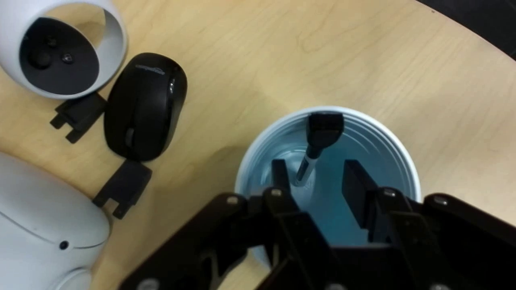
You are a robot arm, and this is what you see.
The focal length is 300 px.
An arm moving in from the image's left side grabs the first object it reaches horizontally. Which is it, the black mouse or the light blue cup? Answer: The black mouse
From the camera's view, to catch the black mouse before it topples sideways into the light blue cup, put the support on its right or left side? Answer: Right
